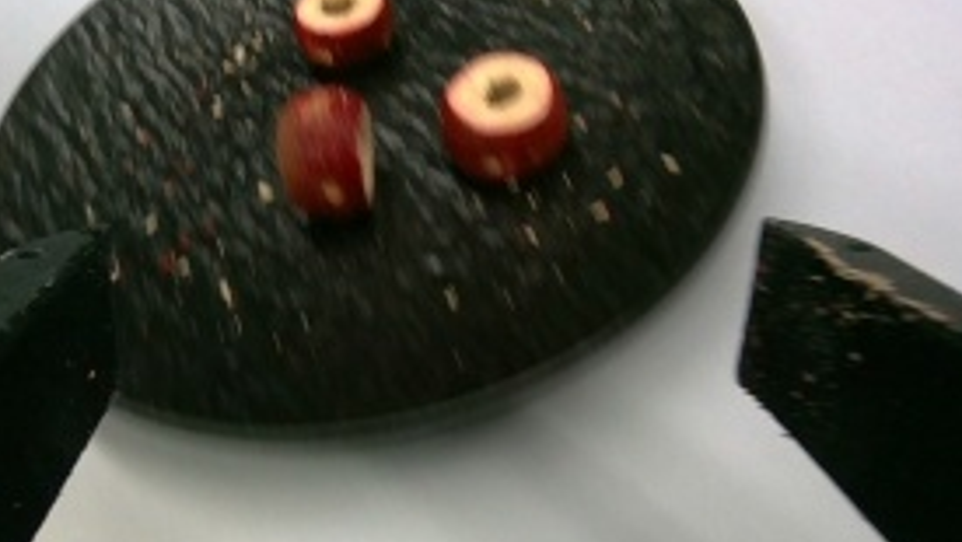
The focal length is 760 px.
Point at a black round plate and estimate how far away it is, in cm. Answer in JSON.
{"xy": [299, 323], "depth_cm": 17.1}
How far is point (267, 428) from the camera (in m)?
0.148
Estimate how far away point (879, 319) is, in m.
0.075
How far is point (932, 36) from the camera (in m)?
0.209
